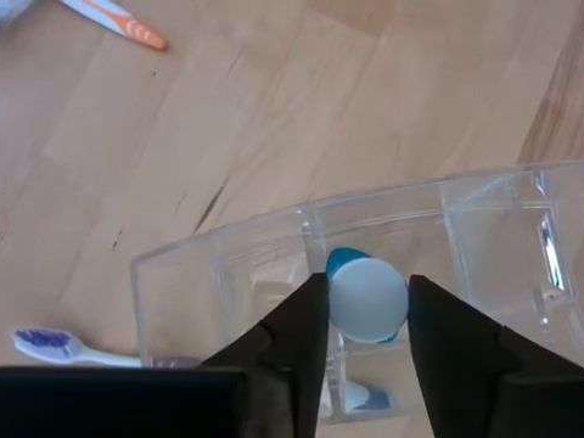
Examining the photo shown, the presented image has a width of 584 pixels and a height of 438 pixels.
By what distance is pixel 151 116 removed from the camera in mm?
220

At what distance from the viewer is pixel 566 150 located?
193 millimetres

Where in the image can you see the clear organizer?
(521, 243)

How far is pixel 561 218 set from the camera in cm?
18.9

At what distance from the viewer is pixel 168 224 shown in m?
0.212

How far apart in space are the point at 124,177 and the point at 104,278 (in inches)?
2.12

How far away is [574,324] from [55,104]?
298mm

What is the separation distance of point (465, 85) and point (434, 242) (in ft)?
0.283

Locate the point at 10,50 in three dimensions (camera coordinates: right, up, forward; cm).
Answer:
(-15.6, 9.4, 23.4)

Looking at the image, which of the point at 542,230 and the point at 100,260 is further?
the point at 100,260

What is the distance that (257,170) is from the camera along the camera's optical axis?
0.210 m

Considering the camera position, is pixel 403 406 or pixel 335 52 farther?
pixel 335 52

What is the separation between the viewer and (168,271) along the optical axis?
209 mm

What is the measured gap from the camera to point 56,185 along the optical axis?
222mm

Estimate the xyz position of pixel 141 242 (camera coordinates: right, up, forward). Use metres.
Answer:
(-0.077, -0.012, 0.213)

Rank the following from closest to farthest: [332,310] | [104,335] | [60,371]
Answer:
[60,371] → [332,310] → [104,335]

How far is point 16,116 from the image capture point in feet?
0.752

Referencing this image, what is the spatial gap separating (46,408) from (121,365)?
186 millimetres
